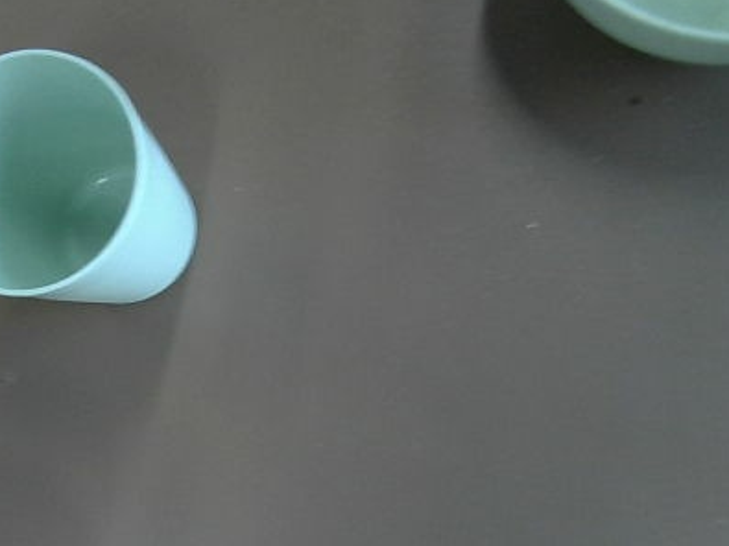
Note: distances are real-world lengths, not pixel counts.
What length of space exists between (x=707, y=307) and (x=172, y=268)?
0.19 metres

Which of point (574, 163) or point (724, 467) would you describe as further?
point (574, 163)

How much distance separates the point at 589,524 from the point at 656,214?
0.360 feet

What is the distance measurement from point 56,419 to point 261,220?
0.365 ft

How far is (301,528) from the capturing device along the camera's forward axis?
302mm

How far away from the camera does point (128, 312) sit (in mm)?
326

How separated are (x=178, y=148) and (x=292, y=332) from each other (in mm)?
89

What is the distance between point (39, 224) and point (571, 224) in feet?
0.65

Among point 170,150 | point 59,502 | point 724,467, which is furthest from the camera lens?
point 170,150

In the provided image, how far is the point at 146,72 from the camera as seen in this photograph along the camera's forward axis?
0.34 m

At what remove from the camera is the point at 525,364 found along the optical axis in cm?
30.5

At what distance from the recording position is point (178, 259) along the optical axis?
1.015ft

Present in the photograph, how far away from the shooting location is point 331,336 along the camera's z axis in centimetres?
31.5

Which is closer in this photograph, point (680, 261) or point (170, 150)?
point (680, 261)

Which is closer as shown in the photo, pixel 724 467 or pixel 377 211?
pixel 724 467

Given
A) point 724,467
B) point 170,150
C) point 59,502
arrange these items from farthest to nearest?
point 170,150 → point 59,502 → point 724,467

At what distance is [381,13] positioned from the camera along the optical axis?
33.8cm

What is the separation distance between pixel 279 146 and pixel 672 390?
16.6 centimetres

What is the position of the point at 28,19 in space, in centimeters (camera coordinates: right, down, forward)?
(-14.3, -10.8, 35.7)

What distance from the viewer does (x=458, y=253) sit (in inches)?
12.43

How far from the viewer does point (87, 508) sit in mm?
312

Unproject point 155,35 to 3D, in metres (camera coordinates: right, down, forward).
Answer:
(-0.085, -0.097, 0.348)

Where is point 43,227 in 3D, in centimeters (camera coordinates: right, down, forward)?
(-12.4, -1.8, 32.2)
